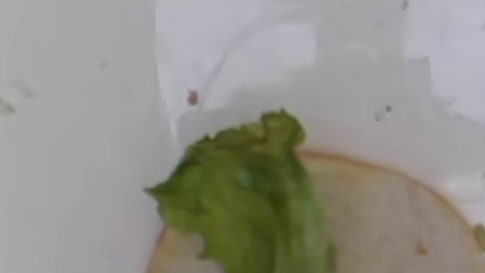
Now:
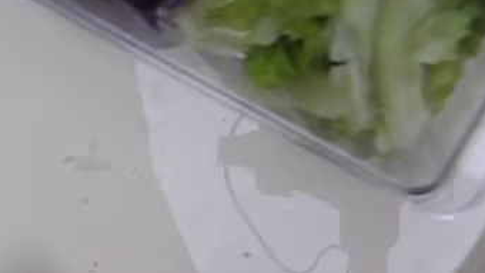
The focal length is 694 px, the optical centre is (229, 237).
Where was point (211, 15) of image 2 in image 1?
out of view
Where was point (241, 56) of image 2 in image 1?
out of view
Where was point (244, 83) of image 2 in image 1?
out of view
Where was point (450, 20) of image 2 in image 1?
out of view
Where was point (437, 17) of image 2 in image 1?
out of view
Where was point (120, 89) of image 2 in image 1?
out of view
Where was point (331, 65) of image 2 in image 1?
out of view
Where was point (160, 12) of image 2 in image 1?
out of view
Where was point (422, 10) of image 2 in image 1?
out of view
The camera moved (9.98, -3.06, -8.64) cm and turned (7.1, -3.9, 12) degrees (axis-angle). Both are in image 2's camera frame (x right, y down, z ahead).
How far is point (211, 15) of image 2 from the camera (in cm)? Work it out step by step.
Same point in image 1: out of view, so can't triangulate
Depth by eye: about 21.0 cm
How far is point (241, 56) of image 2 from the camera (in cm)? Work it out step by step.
Same point in image 1: out of view, so can't triangulate
Depth by eye: about 21.8 cm
